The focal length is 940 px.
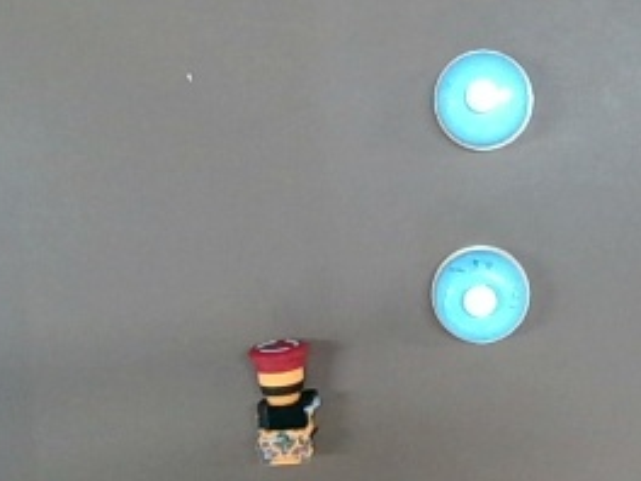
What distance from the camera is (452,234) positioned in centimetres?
61.5

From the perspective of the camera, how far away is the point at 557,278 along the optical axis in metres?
0.603

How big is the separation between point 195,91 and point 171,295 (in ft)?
0.448

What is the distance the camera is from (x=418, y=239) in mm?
619

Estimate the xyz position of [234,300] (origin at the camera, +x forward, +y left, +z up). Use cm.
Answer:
(64.6, 5.5, -4.0)

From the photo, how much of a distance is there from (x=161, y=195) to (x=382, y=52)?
17.5cm

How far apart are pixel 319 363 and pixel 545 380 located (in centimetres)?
15.1

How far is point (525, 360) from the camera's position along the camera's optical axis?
61.1 cm

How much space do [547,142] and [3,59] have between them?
1.192ft

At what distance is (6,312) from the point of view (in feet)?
2.219

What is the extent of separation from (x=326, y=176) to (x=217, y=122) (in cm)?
8.0

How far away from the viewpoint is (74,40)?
2.146 ft

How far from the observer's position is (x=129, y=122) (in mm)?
651

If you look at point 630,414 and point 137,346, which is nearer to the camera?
point 630,414

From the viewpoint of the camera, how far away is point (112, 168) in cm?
65.5

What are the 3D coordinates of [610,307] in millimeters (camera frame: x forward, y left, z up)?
(597, -190, -44)

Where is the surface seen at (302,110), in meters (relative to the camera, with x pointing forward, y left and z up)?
(0.628, 0.010, 0.085)

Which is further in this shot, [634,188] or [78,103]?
[78,103]

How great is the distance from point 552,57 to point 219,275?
0.262 m

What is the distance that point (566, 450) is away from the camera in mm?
609
